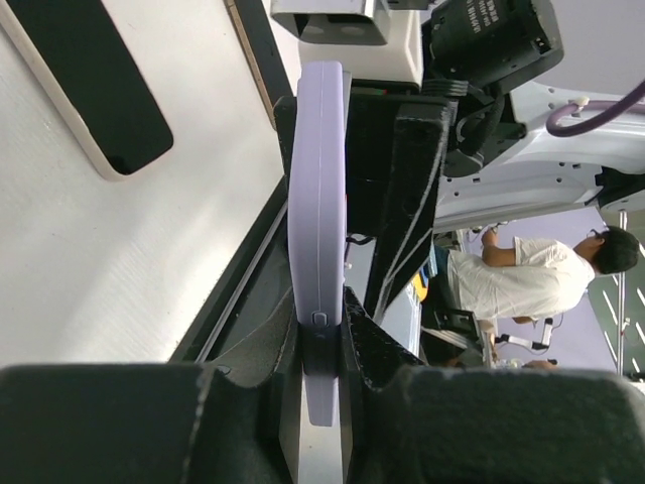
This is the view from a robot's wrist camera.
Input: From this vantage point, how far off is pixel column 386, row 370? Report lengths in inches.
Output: 2.9 inches
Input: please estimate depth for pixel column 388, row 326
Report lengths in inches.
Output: 30.8 inches
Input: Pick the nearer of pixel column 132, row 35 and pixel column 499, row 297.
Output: Pixel column 132, row 35
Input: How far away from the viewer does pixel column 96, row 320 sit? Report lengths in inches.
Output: 9.5 inches
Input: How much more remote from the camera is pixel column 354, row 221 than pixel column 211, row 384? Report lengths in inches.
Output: 8.6 inches
